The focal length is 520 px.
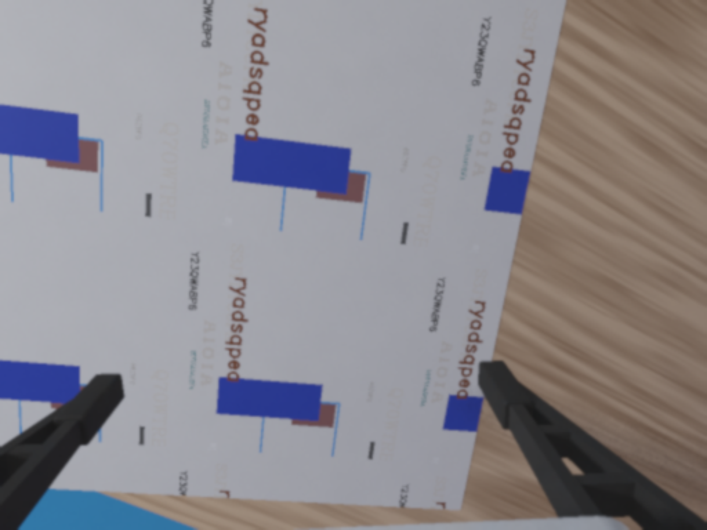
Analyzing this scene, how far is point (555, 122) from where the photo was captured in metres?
0.19

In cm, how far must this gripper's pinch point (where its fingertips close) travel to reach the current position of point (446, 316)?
8.4

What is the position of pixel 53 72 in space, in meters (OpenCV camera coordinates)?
(-0.100, -0.064, 0.174)

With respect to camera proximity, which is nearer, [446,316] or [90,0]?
[90,0]

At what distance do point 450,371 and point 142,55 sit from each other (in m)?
0.16

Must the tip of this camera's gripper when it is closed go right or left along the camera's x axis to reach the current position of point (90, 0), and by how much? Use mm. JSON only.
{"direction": "left", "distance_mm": 72}

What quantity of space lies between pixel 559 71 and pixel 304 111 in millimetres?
93

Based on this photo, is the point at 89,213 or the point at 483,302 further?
the point at 483,302

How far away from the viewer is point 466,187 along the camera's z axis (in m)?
0.20

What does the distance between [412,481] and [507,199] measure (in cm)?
12.6

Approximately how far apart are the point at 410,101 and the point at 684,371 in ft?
0.54

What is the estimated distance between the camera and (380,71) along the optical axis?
7.17 inches

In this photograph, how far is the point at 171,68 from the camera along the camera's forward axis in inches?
6.95

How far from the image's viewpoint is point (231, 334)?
0.665ft

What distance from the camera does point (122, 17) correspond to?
0.17 metres

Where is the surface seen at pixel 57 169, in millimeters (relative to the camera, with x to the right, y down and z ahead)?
(-103, -34, 182)

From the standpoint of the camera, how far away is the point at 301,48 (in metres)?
0.18

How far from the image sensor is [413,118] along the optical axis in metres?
0.19

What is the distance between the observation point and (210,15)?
173mm

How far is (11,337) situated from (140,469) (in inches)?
2.86

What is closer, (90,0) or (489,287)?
(90,0)

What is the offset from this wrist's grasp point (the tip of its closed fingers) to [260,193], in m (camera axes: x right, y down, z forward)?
(-0.020, -0.057, 0.048)

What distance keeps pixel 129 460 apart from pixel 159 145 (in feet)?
0.42

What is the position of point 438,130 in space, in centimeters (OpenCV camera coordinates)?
(3.1, -4.9, 18.9)
